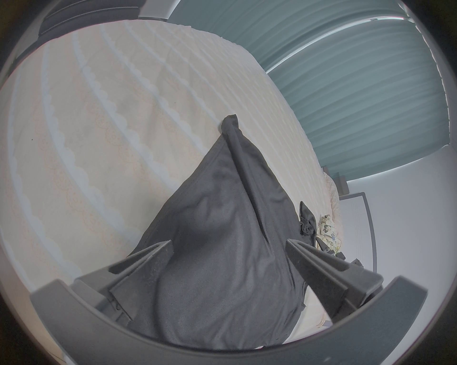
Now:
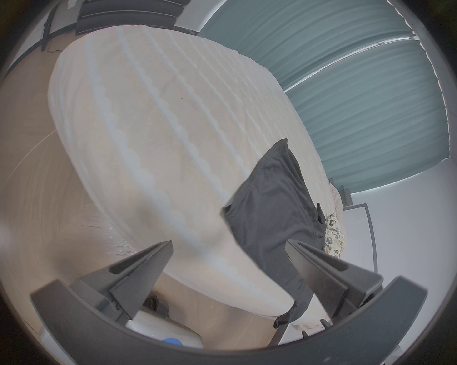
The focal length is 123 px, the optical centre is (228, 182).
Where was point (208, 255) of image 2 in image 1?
out of view
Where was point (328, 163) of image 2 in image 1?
[321, 149]
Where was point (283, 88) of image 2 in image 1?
[266, 68]
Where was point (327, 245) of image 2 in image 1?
hidden
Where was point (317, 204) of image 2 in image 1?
[307, 211]
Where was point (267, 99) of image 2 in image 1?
[227, 77]
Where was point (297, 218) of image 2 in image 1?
[266, 260]
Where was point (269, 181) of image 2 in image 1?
[192, 234]
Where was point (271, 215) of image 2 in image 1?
[198, 289]
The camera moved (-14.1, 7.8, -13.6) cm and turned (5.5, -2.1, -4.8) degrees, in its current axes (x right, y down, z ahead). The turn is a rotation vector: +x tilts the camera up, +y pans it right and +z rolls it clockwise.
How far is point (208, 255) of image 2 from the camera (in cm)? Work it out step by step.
Match in image 1: out of view, so can't triangulate
Estimated depth ≈ 14.8 cm
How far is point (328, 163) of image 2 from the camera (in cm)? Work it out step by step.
Match in image 1: (321, 149)
Lens distortion: too large to triangulate
Estimated depth ≈ 144.1 cm
